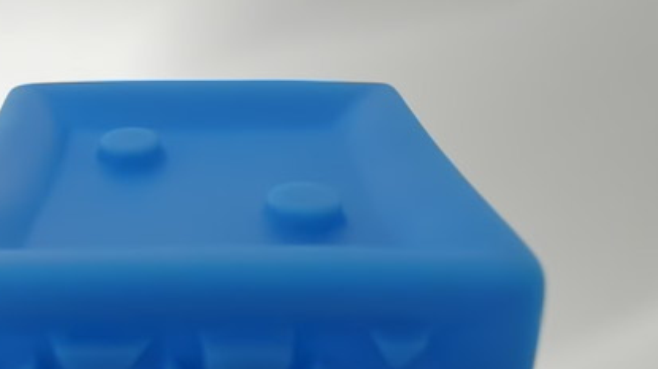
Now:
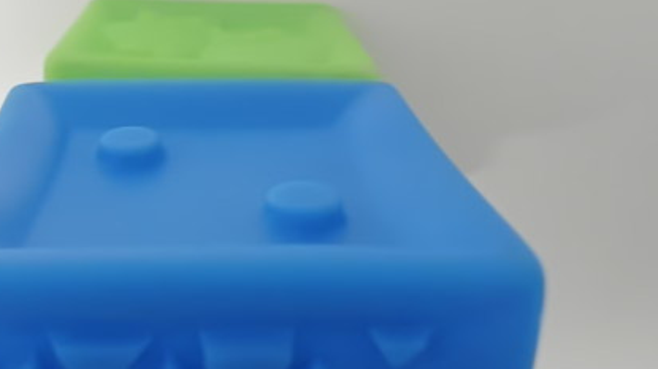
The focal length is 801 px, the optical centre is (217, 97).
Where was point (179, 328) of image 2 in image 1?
moved
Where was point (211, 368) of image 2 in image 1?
moved
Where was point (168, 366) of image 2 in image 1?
moved
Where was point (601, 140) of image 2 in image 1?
out of view
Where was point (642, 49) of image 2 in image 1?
out of view
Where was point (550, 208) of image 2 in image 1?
out of view
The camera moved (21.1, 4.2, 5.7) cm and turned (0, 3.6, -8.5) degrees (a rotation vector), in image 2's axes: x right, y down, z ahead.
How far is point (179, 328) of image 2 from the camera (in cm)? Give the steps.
In image 1: it moved, so can't triangulate
Estimated depth: about 6.8 cm
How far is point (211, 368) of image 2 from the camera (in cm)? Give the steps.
In image 1: it moved, so can't triangulate
Estimated depth: about 6.9 cm
